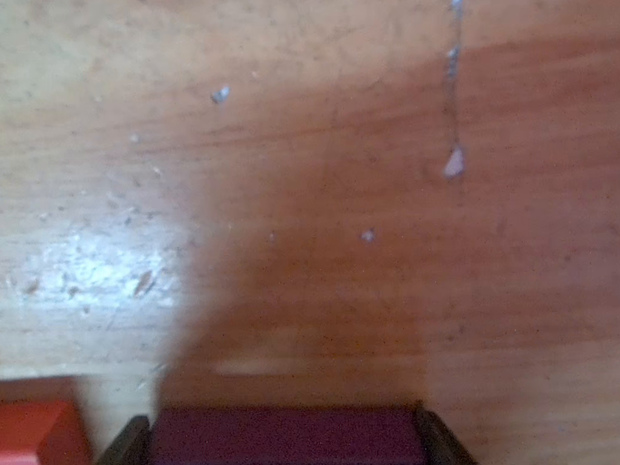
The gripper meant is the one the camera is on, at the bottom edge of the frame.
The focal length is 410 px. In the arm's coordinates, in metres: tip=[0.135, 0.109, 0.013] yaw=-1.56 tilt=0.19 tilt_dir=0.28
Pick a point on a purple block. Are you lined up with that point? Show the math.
Purple block: pixel (282, 441)
Going straight down, the gripper lands at: (287, 437)
Offset right in the picture: about -0.001 m
Offset up in the picture: about 0.005 m
Picture right, in the arm's axes = (cos(yaw), sin(yaw)) = (cos(-1.56), sin(-1.56)) = (0.011, -1.000)
Picture up, in the arm's axes = (-sin(yaw), cos(yaw)) = (1.000, 0.011)
Move = offset right * picture right + offset up * picture up = -0.001 * (0.011, -1.000) + 0.005 * (1.000, 0.011) = (0.005, 0.001) m
New position = tip + move = (0.135, 0.109) + (0.005, 0.001) = (0.140, 0.110) m
Length of the move = sqrt(0.005^2 + 0.001^2) = 0.005 m
Lined up (within 0.02 m)? 0.005 < 0.02, so yes
